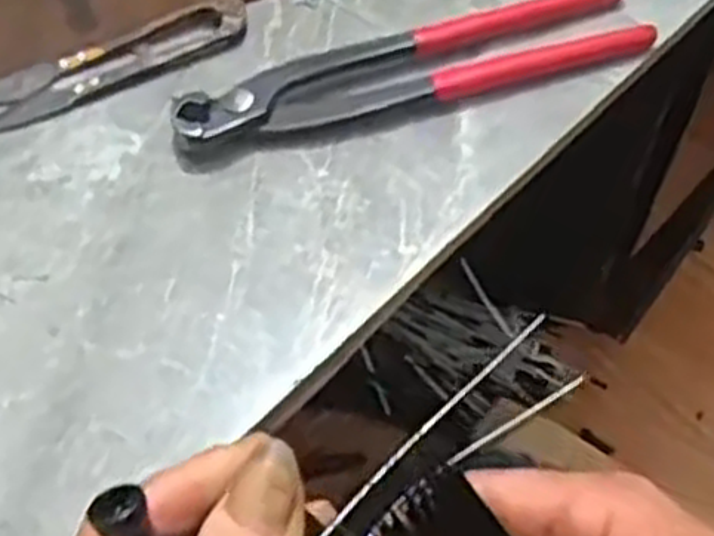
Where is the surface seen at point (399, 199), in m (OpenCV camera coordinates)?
(0.016, -0.026, 0.397)

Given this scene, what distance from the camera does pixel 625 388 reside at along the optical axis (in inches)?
47.98

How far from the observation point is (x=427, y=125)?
41.3cm

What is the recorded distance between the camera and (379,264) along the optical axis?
38.1 cm

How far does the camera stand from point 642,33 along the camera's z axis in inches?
17.09

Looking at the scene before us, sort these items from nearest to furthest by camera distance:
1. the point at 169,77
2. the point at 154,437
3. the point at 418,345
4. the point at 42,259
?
the point at 154,437, the point at 42,259, the point at 169,77, the point at 418,345

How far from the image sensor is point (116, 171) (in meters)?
0.406

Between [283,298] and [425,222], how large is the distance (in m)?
0.062

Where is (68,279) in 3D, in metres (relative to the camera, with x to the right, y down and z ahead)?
(-0.101, 0.003, 0.379)

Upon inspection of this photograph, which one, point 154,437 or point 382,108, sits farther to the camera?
point 382,108

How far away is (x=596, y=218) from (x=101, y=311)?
706 millimetres

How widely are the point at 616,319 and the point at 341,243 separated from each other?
0.785 m

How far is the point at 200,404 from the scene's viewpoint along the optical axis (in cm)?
35.4

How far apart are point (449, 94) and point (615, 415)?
2.806 feet

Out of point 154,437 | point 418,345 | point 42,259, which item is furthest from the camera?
point 418,345

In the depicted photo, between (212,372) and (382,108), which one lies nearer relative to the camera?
(212,372)

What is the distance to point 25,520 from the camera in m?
0.335

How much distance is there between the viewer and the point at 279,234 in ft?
1.273

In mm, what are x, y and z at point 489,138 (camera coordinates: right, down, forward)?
(53, -51, 414)

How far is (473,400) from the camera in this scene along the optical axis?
1.192 meters

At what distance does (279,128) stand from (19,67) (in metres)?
0.112

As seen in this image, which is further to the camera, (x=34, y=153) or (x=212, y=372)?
(x=34, y=153)

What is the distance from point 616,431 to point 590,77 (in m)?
0.833
